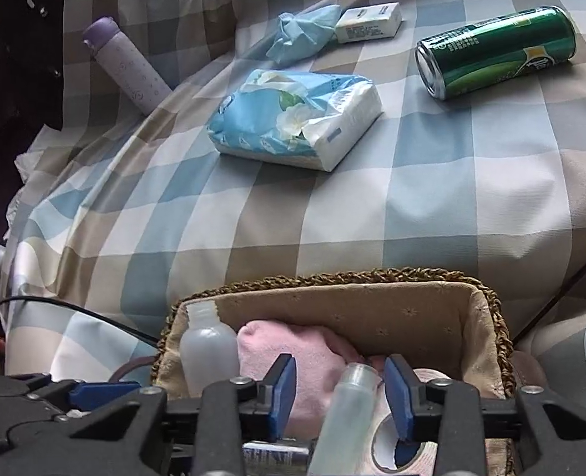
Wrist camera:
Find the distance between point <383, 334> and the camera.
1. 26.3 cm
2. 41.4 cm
1

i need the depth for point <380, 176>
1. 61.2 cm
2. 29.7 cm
2

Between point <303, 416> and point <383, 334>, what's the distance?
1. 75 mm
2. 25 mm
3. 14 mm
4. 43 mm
1

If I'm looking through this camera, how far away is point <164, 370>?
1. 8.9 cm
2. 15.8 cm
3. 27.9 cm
3

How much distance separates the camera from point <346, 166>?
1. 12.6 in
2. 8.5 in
1

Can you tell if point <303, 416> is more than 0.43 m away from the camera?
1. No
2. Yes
1

